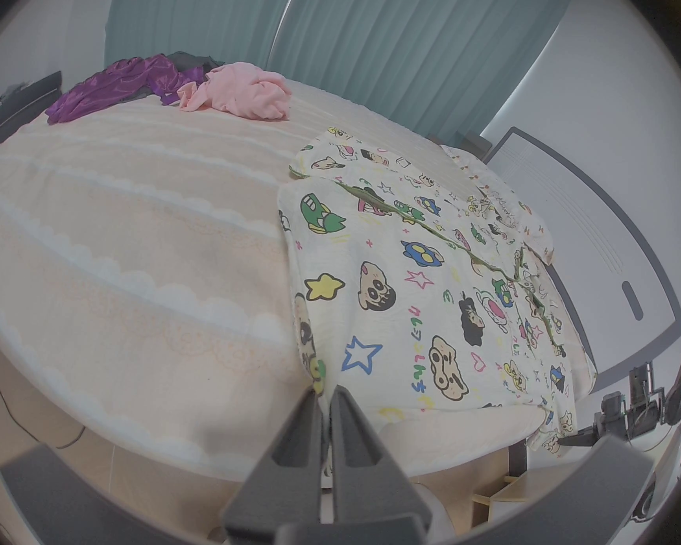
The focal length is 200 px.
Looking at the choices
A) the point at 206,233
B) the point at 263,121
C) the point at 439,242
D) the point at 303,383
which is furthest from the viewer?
the point at 263,121

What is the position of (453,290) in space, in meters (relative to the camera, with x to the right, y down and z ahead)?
(0.113, 0.018, 0.189)

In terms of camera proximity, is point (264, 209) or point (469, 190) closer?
point (264, 209)

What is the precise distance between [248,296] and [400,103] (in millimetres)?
1726

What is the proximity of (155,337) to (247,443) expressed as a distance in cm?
7.2

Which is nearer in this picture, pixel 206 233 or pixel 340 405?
pixel 340 405

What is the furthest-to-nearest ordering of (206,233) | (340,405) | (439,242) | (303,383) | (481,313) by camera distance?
(439,242), (481,313), (206,233), (303,383), (340,405)

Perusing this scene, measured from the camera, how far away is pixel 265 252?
0.444 feet

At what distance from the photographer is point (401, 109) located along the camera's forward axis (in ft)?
4.079

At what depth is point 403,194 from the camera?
0.946 ft

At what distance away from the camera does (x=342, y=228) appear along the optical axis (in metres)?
0.172

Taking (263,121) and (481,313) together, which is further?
(263,121)

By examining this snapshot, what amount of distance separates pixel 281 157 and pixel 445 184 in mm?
469

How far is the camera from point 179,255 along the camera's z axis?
10.7 cm

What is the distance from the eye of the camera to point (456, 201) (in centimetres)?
41.2

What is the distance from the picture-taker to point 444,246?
235 mm

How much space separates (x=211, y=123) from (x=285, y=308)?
12.72 inches

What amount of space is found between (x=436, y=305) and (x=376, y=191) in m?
0.161

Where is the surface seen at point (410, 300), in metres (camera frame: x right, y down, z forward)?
(0.054, 0.021, 0.152)

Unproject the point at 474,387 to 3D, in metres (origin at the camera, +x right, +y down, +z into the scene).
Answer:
(0.109, 0.090, 0.133)

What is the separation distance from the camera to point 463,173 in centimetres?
81.2

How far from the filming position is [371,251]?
170mm

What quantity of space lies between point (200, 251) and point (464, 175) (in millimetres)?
1013
